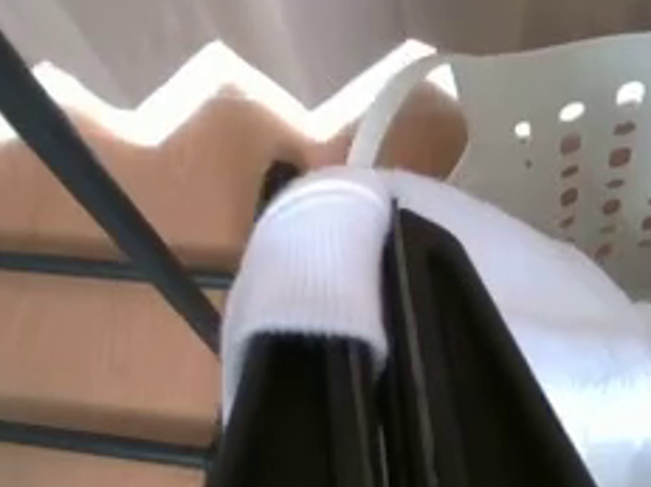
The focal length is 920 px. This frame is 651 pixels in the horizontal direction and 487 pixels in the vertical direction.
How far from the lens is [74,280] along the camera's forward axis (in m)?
0.897

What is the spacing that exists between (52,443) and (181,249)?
218 mm

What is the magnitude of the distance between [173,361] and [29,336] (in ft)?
0.495

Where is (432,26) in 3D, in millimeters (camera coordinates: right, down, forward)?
(94, -190, 820)

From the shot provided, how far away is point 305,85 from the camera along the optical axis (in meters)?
0.846

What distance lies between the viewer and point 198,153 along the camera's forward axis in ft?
3.075

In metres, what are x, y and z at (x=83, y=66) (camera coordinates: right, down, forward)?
(-0.231, -0.169, 0.879)

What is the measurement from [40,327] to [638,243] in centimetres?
54.7

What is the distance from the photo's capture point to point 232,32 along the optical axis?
873 millimetres

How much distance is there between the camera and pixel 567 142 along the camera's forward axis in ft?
1.924

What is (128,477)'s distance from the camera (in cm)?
80.5

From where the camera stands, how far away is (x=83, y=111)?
97.5 cm

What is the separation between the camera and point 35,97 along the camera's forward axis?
1.335 ft

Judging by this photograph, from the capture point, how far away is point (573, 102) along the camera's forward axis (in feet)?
1.823

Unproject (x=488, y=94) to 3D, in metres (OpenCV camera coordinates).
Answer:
(0.090, -0.082, 0.513)
